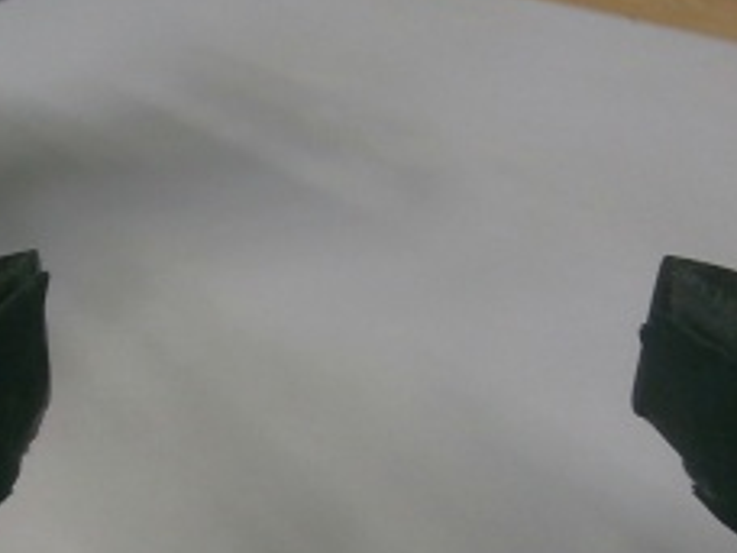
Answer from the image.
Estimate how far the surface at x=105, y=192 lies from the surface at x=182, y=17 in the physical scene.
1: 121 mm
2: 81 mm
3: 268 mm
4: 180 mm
4: 180 mm
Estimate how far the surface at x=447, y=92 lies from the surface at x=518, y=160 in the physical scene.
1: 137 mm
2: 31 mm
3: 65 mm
3: 65 mm
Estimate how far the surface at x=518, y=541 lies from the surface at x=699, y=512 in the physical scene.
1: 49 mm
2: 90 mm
1: 49 mm
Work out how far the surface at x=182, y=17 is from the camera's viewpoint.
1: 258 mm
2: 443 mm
2: 443 mm
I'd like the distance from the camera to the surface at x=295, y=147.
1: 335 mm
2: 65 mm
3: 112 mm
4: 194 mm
1: 335 mm
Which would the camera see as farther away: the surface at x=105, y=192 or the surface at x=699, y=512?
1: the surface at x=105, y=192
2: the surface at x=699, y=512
1: the surface at x=105, y=192
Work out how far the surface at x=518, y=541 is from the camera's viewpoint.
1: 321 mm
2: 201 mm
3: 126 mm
2: 201 mm
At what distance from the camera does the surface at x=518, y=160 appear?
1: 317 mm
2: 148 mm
1: 317 mm
